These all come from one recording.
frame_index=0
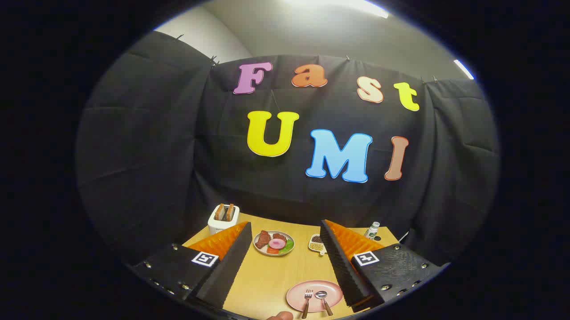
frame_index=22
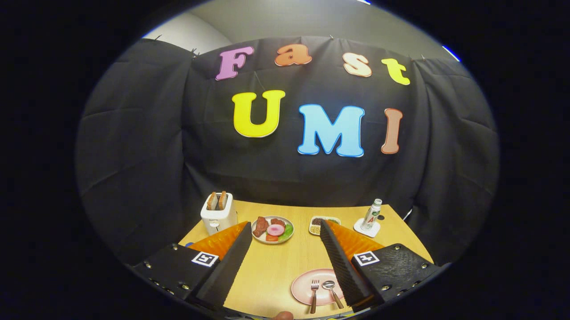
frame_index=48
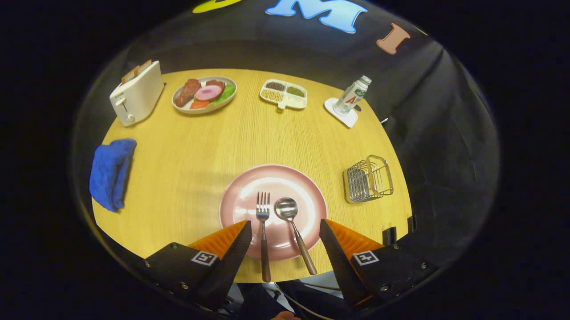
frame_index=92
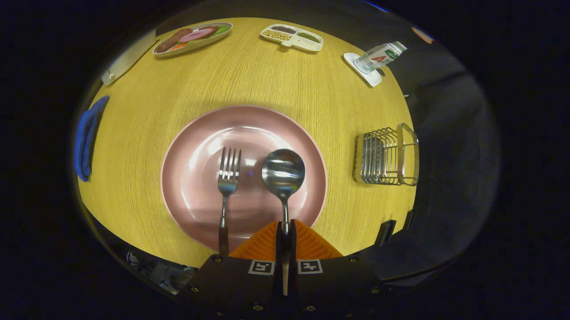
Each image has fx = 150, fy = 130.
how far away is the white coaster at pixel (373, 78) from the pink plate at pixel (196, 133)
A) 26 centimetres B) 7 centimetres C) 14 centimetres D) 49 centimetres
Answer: D) 49 centimetres
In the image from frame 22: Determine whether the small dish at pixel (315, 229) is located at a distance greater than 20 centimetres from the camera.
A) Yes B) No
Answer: A) Yes
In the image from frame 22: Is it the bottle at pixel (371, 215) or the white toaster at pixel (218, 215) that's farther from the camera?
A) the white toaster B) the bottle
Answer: B) the bottle
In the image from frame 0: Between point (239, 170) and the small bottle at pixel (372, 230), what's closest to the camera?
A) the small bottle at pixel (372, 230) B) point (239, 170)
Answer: A) the small bottle at pixel (372, 230)
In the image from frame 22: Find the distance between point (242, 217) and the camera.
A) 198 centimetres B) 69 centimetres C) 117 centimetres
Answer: B) 69 centimetres
